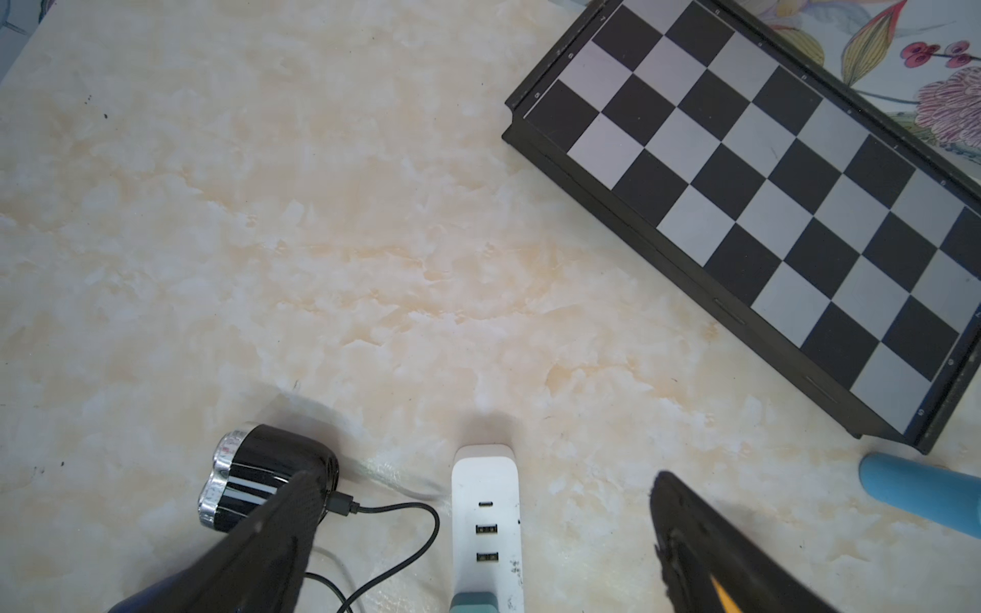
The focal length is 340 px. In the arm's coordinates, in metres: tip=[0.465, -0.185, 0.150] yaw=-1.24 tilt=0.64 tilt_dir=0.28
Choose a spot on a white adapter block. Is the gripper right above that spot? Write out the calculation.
White adapter block: at (488, 569)
Where the gripper would land: (478, 415)
Error right in the image: about 0.006 m
Error up in the image: about -0.076 m
Image right, in the arm's axes = (cos(yaw), sin(yaw)) = (cos(-1.24), sin(-1.24)) = (0.325, -0.946)
Image up, in the arm's axes = (-sin(yaw), cos(yaw)) = (0.946, 0.325)
Move = error right * image right + error up * image up = 0.006 * (0.325, -0.946) + (-0.076) * (0.946, 0.325) = (-0.070, -0.030) m
Target = tip + move = (0.465, -0.185) + (-0.070, -0.030) = (0.395, -0.215) m
Distance to move = sqrt((-0.070)^2 + (-0.030)^2) = 0.076 m
Lined up (within 0.02 m)? 0.076 >= 0.02, so no
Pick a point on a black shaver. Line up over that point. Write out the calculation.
Black shaver: at (260, 454)
Where the gripper would land: (478, 415)
Error right in the image: about -0.126 m
Error up in the image: about -0.016 m
Image right, in the arm's axes = (cos(yaw), sin(yaw)) = (cos(-1.24), sin(-1.24)) = (0.325, -0.946)
Image up, in the arm's axes = (-sin(yaw), cos(yaw)) = (0.946, 0.325)
Move = error right * image right + error up * image up = -0.126 * (0.325, -0.946) + (-0.016) * (0.946, 0.325) = (-0.056, 0.114) m
Target = tip + move = (0.465, -0.185) + (-0.056, 0.114) = (0.409, -0.071) m
Distance to move = sqrt((-0.056)^2 + 0.114^2) = 0.127 m
Lined up before the move (within 0.02 m)? 0.127 >= 0.02, so no
